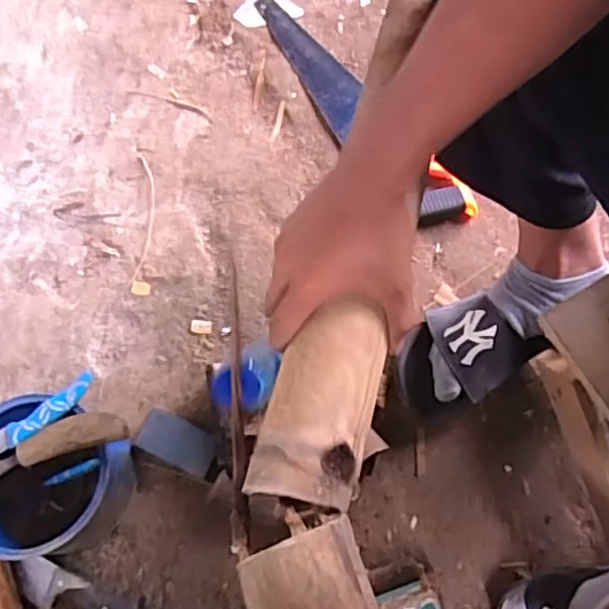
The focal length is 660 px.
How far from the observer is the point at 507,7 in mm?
343

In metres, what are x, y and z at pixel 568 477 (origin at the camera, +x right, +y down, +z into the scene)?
(0.305, 0.200, 0.747)

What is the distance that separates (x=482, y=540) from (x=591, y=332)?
31.8 centimetres

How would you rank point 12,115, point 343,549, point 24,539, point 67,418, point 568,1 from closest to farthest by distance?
point 568,1 → point 343,549 → point 67,418 → point 24,539 → point 12,115

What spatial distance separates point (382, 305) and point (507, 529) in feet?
1.344

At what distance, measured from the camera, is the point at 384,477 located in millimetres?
765

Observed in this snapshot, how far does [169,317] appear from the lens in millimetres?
860

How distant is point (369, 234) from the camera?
0.433 meters

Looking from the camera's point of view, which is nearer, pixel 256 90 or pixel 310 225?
pixel 310 225

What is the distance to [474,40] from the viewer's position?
0.361 metres

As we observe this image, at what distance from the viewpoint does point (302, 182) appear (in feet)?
2.878

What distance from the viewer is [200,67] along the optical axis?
37.73 inches

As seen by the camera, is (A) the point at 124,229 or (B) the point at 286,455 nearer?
(B) the point at 286,455

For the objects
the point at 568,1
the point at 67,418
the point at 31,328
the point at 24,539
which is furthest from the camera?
the point at 31,328

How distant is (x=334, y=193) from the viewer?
43.6 cm

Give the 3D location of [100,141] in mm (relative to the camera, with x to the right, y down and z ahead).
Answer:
(-283, -228, 934)

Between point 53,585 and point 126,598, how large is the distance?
0.080 m

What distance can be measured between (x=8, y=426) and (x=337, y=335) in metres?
0.418

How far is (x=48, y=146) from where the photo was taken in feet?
3.109

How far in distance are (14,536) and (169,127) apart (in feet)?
1.783

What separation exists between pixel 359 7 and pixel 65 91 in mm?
445

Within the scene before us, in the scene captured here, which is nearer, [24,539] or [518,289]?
[518,289]

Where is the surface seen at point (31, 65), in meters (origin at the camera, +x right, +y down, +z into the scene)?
(-0.394, -0.347, 0.975)
